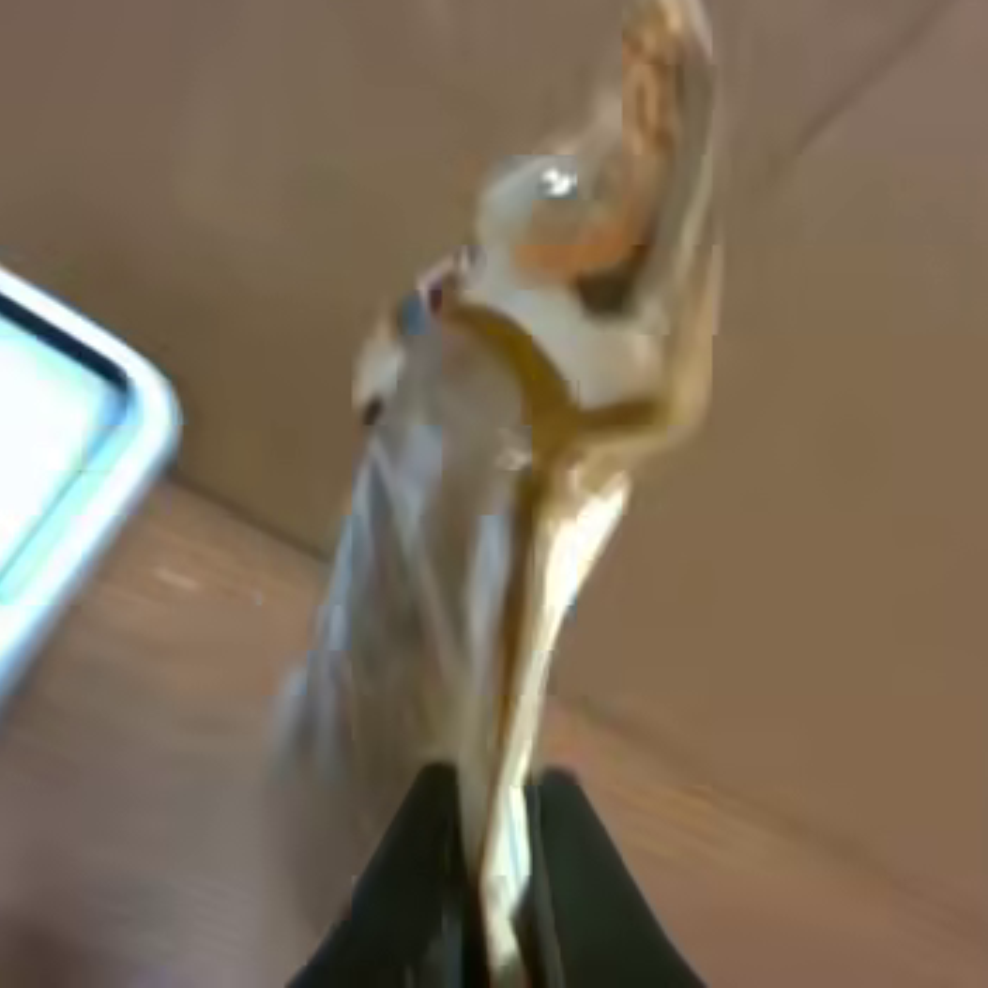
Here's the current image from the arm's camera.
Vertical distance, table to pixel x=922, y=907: 0.0 centimetres
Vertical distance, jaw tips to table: 23.1 centimetres
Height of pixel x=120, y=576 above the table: 0.0 centimetres
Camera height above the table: 31.3 centimetres
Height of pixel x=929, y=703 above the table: 10.1 centimetres
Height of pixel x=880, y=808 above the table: 2.8 centimetres
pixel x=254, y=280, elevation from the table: 10.8 centimetres
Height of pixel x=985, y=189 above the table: 26.2 centimetres
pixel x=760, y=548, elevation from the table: 12.3 centimetres
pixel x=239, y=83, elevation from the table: 16.6 centimetres
